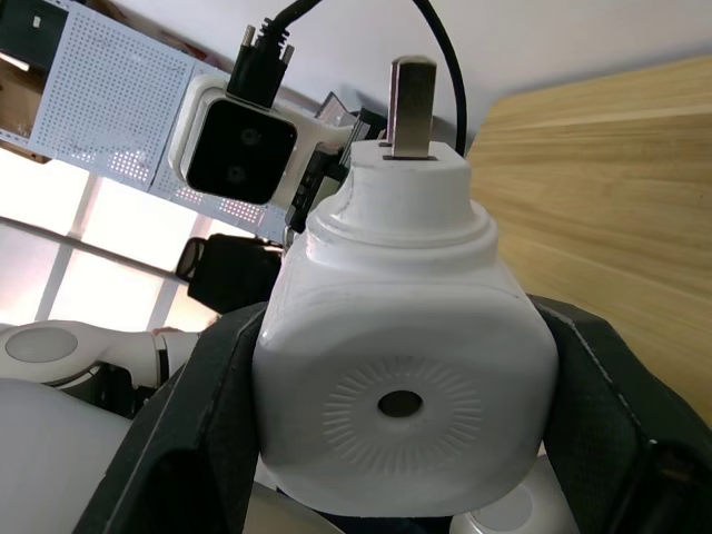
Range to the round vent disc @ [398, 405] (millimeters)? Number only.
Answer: 81
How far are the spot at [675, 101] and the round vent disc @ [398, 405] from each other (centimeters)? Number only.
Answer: 44.6
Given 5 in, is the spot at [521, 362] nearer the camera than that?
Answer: Yep
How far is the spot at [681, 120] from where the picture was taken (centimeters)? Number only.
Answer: 37.0
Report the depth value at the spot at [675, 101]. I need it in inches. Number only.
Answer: 15.1
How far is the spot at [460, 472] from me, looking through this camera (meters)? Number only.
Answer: 0.085
